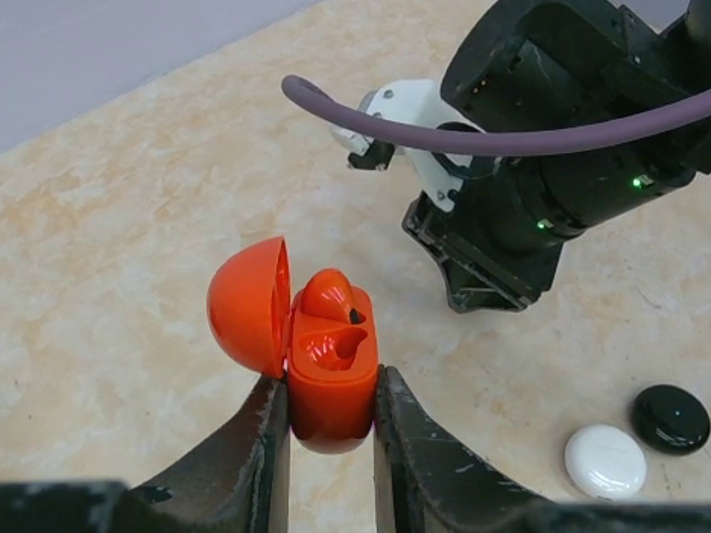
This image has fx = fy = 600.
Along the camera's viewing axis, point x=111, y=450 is 385 millimetres out.
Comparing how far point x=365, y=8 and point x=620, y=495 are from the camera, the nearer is point x=620, y=495.
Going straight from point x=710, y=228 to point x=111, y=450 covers 515 millimetres.
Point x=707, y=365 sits 439 millimetres from the camera.
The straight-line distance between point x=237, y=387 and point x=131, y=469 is 89 millimetres.
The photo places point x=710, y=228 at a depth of 524 millimetres.
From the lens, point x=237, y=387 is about 418 millimetres away.
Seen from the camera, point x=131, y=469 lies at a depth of 377 millimetres.
